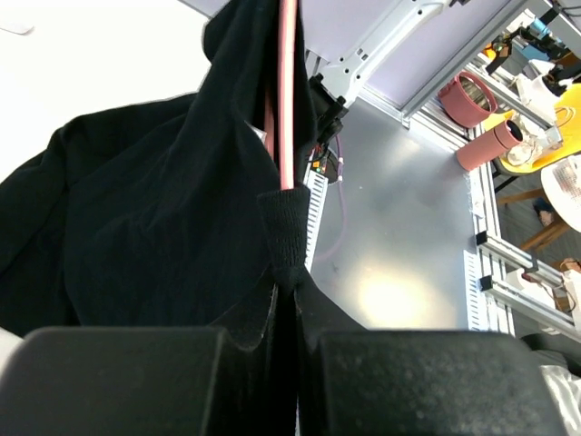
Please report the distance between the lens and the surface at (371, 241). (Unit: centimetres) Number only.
63.9
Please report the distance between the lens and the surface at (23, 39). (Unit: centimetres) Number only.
50.7
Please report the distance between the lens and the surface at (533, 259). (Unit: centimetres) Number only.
81.3
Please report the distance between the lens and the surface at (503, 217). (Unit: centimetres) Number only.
247.0
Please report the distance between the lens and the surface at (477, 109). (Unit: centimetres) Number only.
94.0
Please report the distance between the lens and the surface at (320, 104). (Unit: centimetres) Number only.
52.1
